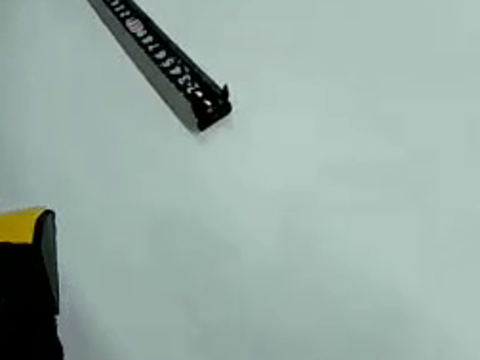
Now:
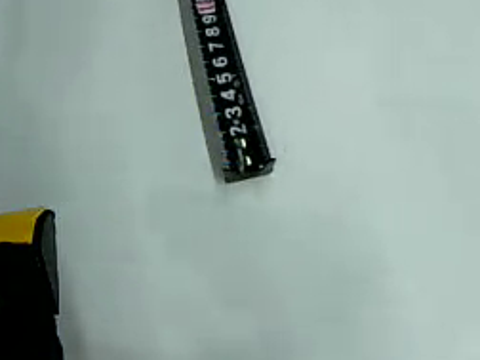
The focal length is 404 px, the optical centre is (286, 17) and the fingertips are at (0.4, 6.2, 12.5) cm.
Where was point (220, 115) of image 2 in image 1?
[183, 93]
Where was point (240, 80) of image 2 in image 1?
[189, 67]
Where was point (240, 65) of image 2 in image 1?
[185, 56]
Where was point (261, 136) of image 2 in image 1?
[217, 89]
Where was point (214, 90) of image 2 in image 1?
[172, 80]
